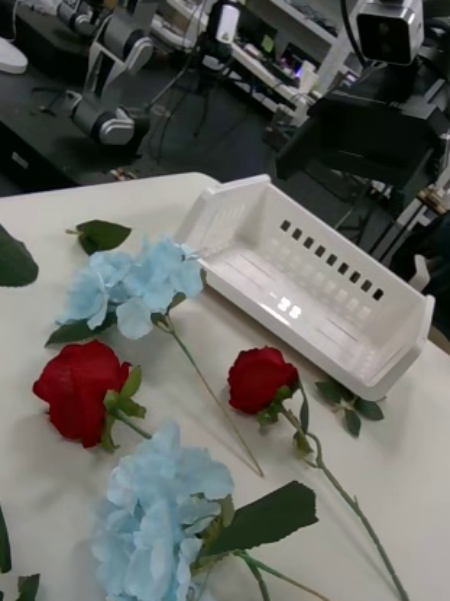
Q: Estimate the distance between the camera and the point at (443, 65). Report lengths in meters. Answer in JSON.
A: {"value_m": 0.481}
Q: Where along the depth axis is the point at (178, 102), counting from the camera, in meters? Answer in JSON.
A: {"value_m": 4.406}
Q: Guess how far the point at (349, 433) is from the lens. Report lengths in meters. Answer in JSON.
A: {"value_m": 0.710}
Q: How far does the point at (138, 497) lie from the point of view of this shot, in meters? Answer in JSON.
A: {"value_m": 0.380}
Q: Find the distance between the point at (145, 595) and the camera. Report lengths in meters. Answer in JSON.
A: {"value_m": 0.340}
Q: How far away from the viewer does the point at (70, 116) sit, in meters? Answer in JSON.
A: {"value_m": 2.650}
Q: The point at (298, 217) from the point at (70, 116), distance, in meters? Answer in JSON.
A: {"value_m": 1.960}
